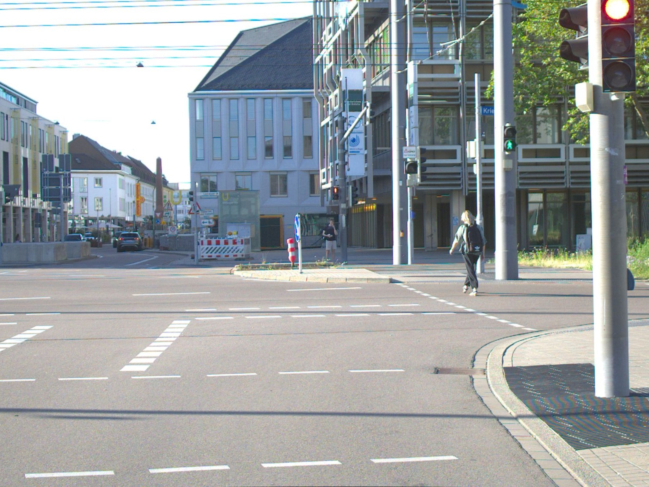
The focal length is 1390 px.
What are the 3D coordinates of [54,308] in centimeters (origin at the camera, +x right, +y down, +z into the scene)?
(-448, 107, 2308)

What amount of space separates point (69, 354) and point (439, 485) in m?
8.40

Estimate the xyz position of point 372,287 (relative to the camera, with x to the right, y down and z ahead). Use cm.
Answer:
(94, 86, 2731)

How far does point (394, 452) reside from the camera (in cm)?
904

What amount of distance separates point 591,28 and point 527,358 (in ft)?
154

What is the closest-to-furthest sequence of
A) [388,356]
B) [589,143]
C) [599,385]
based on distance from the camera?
[599,385] < [388,356] < [589,143]

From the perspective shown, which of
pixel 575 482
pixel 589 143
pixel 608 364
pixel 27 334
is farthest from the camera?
pixel 589 143

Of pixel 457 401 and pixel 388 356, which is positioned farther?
pixel 388 356

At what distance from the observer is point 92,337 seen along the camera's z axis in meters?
17.7

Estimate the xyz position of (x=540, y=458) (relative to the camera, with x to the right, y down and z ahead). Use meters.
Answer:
(1.37, 1.35, 8.79)

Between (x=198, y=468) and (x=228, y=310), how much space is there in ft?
45.2

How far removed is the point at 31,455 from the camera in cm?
899

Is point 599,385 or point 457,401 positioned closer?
point 457,401

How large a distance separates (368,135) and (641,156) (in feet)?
43.8

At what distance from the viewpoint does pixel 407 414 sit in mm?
10837

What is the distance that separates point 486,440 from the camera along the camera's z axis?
949 cm

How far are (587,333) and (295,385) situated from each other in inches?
259

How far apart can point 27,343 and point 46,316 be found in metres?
4.27

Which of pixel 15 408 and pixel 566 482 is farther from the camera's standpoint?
pixel 15 408

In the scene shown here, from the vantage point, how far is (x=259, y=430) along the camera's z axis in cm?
986

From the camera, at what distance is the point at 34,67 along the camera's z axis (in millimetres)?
36704

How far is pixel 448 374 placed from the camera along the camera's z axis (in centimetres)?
1356

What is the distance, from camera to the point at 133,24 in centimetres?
3686
